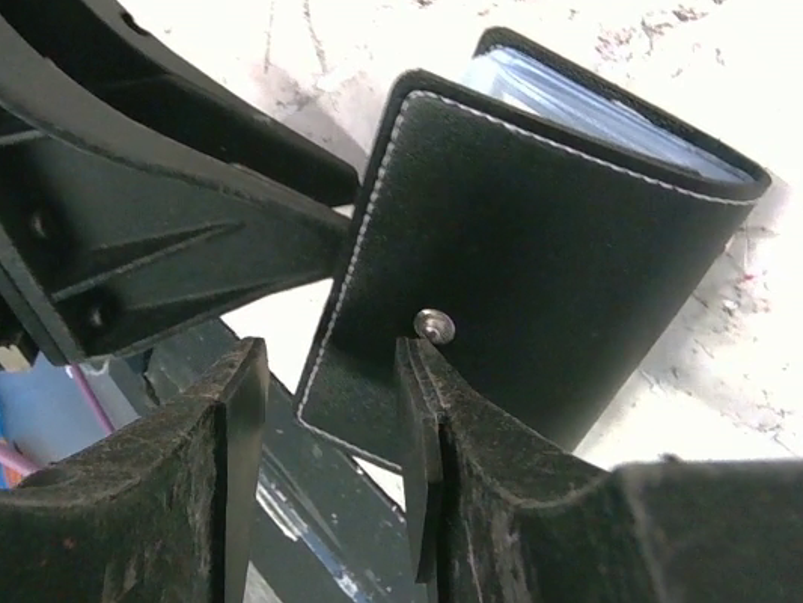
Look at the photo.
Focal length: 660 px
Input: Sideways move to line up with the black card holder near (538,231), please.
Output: 42 millimeters right.
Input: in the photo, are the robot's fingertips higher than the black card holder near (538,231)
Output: No.
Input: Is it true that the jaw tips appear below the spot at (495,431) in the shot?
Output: No.
